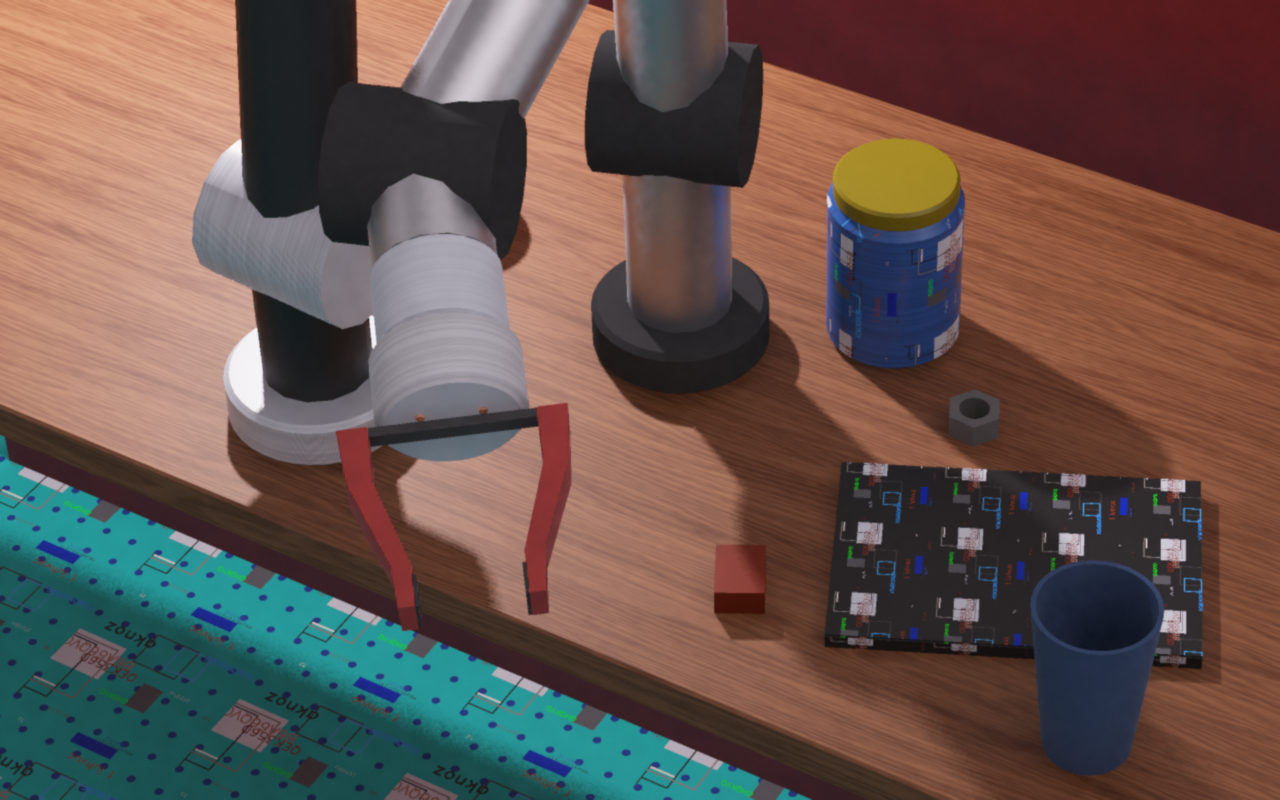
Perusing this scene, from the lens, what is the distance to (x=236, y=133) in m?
2.604

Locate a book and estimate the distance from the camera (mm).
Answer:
(993, 550), 2247 mm

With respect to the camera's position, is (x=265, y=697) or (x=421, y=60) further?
(x=265, y=697)

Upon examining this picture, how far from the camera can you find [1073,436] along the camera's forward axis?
2338 millimetres

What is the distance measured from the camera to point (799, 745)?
84.68 inches

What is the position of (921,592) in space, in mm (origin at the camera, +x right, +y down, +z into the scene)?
(173, 118, 2221)

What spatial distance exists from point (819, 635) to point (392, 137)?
1.437 feet

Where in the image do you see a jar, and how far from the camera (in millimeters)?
[894,253], 2319 millimeters

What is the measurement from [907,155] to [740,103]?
0.517 feet

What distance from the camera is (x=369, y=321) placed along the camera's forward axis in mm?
2335

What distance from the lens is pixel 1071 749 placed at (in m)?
2.104

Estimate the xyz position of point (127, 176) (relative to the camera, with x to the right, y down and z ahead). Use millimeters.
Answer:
(-365, -159, 2570)

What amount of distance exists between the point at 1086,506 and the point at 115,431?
2.080 feet

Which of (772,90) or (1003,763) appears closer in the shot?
(1003,763)

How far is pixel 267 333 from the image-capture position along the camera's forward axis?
2.308 metres

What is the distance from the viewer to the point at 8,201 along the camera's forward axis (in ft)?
8.373

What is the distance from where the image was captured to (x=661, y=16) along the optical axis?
7.197ft

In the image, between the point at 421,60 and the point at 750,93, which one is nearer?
the point at 421,60
